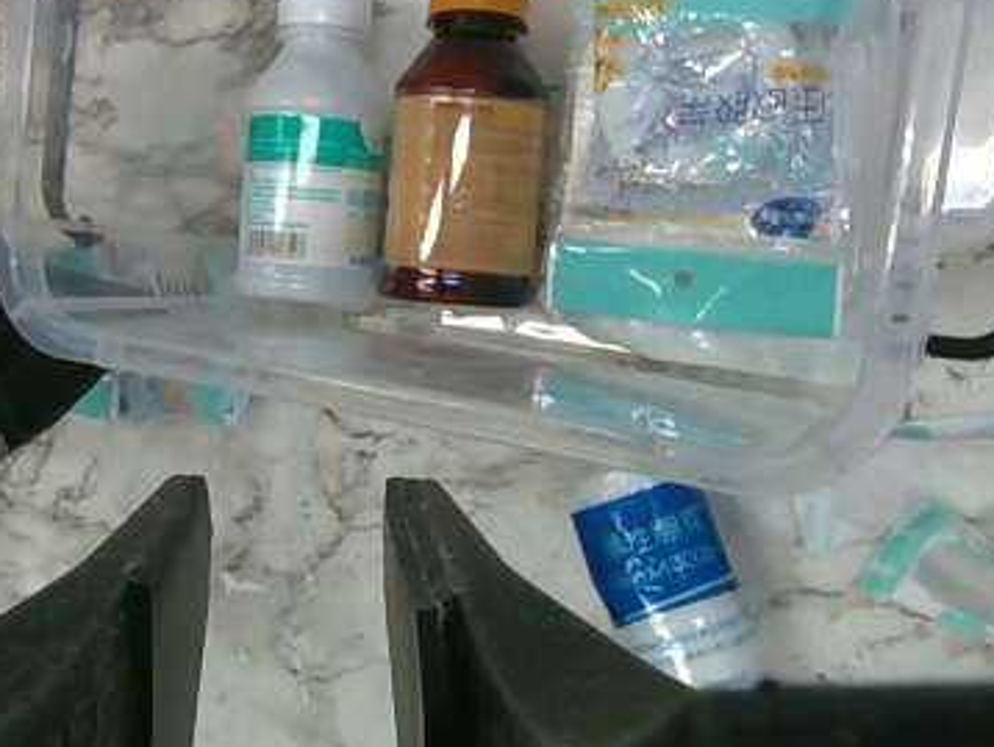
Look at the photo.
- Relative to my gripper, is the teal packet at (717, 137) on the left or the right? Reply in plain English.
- To line up with the teal packet at (717, 137), the gripper must shift right.
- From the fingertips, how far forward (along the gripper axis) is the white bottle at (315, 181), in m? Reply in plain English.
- The forward offset of the white bottle at (315, 181) from the gripper's fingertips along the tool axis is 0.168 m.
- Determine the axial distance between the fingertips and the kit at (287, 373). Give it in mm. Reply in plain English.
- Ignoring sideways offset, the kit at (287, 373) is ahead of the fingertips along the gripper's pointing direction by 77 mm.
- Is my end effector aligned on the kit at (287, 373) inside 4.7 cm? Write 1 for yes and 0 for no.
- 0
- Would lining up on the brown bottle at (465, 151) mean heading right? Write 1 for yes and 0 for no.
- 1
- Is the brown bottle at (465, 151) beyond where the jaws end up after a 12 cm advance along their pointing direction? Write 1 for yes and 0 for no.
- 1
